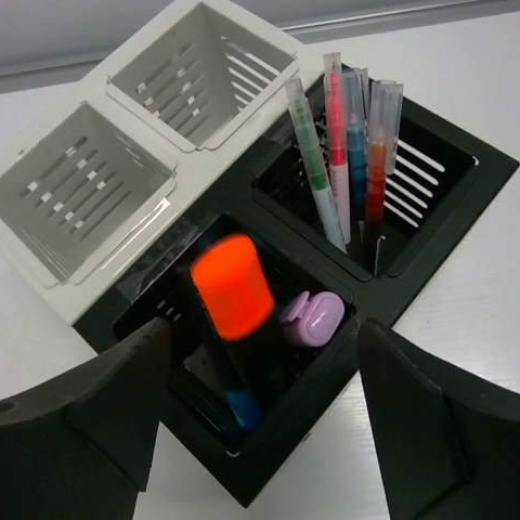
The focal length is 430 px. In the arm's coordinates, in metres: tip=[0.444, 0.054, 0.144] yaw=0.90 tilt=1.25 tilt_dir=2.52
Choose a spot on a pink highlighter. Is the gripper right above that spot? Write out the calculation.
Pink highlighter: at (311, 320)
Spot straight below the gripper: (278, 356)
Offset right in the image ≈ 0.017 m
Offset up in the image ≈ 0.008 m
Image right, in the arm's axes = (cos(yaw), sin(yaw)) = (cos(0.90), sin(0.90)) = (0.622, 0.783)
Image up, in the arm's axes = (-sin(yaw), cos(yaw)) = (-0.783, 0.622)
Move = offset right * image right + offset up * image up = 0.017 * (0.622, 0.783) + 0.008 * (-0.783, 0.622) = (0.004, 0.018) m
Target = tip + move = (0.444, 0.054) + (0.004, 0.018) = (0.448, 0.072) m
Distance to move = sqrt(0.004^2 + 0.018^2) = 0.018 m
Lined up (within 0.02 m)? 0.018 < 0.02, so yes
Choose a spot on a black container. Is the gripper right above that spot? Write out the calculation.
Black container: at (451, 173)
Spot straight below the gripper: (278, 356)
Offset right in the image ≈ 0.089 m
Offset up in the image ≈ 0.087 m
Image right, in the arm's axes = (cos(yaw), sin(yaw)) = (cos(0.90), sin(0.90)) = (0.622, 0.783)
Image up, in the arm's axes = (-sin(yaw), cos(yaw)) = (-0.783, 0.622)
Move = offset right * image right + offset up * image up = 0.089 * (0.622, 0.783) + 0.087 * (-0.783, 0.622) = (-0.013, 0.124) m
Target = tip + move = (0.444, 0.054) + (-0.013, 0.124) = (0.431, 0.178) m
Distance to move = sqrt((-0.013)^2 + 0.124^2) = 0.125 m
Lined up (within 0.02 m)? 0.125 >= 0.02, so no
